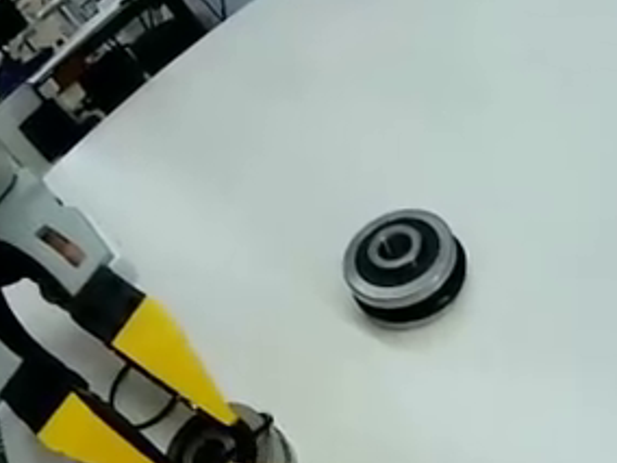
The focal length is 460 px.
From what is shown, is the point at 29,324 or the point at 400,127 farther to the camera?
the point at 29,324

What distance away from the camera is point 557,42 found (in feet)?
0.776

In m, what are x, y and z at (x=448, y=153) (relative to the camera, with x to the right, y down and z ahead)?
(0.068, -0.037, 0.212)

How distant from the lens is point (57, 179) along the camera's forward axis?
47.9 centimetres

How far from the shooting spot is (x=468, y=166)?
0.656 feet

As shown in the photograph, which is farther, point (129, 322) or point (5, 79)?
point (5, 79)

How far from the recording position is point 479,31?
284 mm

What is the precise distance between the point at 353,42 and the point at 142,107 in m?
0.280

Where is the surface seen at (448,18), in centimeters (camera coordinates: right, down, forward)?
(11.6, -16.2, 31.9)

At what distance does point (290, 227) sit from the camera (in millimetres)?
225

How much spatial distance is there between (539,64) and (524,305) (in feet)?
0.524

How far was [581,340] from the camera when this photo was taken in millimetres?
124

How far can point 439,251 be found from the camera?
0.493 ft

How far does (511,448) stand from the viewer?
0.367ft

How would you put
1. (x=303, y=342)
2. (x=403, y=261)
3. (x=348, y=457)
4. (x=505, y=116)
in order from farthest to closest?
(x=505, y=116) > (x=303, y=342) > (x=403, y=261) > (x=348, y=457)

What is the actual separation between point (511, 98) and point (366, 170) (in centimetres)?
8.9

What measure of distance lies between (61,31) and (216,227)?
187.97 inches
